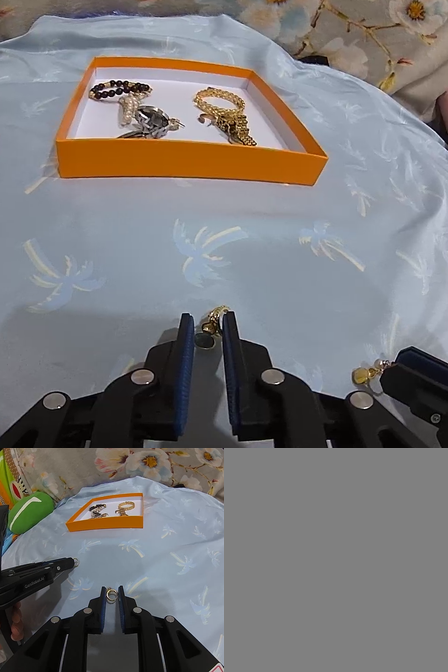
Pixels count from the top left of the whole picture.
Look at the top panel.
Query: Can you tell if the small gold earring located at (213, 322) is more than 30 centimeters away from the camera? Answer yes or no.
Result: No
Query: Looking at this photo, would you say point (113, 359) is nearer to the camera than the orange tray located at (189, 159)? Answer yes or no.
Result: Yes
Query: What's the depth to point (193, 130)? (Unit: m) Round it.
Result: Around 0.26 meters
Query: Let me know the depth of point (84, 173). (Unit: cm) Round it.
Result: Around 18 centimeters
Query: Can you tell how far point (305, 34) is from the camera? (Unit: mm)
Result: Around 463 millimeters
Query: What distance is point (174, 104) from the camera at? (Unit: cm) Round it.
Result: Around 29 centimeters
